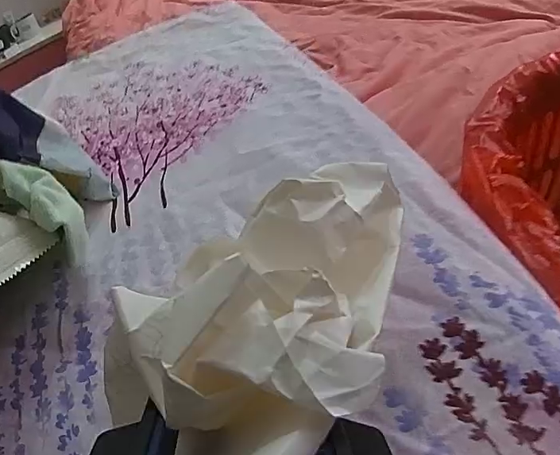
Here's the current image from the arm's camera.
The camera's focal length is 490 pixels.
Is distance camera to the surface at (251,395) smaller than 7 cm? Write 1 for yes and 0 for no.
0

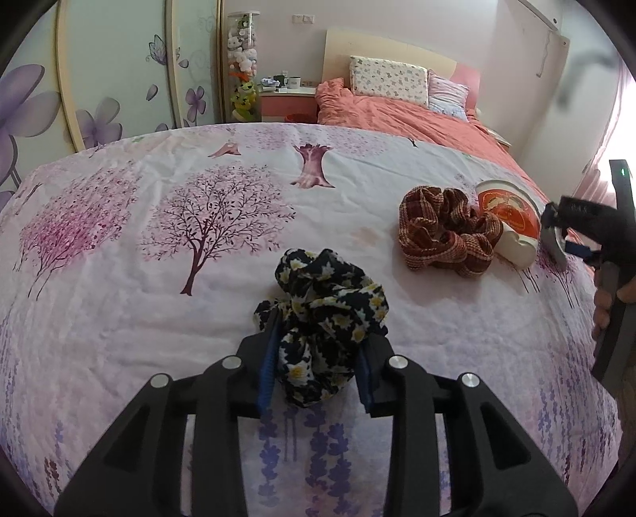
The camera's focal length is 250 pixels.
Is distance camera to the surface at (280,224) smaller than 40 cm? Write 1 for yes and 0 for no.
1

